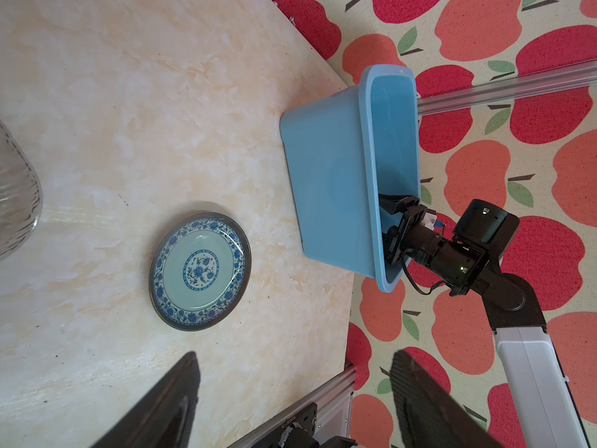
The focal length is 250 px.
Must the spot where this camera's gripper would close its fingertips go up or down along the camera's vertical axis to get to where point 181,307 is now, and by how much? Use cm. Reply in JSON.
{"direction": "down", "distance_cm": 5.4}

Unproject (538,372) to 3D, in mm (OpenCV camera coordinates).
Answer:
(294, 169, 311)

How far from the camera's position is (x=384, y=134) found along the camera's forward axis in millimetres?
534

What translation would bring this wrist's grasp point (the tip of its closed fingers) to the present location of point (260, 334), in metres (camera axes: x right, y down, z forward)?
(-0.068, 0.137, 0.361)

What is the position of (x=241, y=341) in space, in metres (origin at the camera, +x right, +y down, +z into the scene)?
(-0.097, 0.183, 0.423)

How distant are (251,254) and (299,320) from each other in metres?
0.201

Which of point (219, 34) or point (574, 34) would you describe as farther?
point (574, 34)

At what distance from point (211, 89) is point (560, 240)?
2.362 feet

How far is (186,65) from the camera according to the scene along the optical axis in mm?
321

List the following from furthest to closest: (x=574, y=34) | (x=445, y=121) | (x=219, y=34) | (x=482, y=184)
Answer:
1. (x=445, y=121)
2. (x=482, y=184)
3. (x=574, y=34)
4. (x=219, y=34)

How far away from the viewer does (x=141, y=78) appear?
28.3cm

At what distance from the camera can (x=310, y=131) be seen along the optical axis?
16.19 inches

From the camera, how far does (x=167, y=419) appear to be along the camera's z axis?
71mm

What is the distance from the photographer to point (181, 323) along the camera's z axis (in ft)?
1.073

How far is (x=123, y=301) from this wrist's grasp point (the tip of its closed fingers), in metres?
0.279

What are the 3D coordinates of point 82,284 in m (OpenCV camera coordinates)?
(-0.223, 0.058, 0.257)

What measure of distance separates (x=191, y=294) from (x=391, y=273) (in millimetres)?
332

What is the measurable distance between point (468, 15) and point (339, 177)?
1.228ft

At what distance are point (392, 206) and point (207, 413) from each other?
42.6 centimetres

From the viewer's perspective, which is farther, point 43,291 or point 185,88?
point 185,88

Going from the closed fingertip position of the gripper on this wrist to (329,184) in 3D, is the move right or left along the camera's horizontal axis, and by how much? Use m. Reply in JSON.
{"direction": "right", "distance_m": 0.053}

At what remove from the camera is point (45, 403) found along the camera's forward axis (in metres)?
0.243

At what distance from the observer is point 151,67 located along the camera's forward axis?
11.44 inches

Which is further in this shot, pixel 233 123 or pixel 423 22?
pixel 423 22

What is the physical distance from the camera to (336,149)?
38.7 cm

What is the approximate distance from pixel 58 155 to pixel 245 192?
224mm

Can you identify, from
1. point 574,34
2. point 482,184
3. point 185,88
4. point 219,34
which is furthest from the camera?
point 482,184
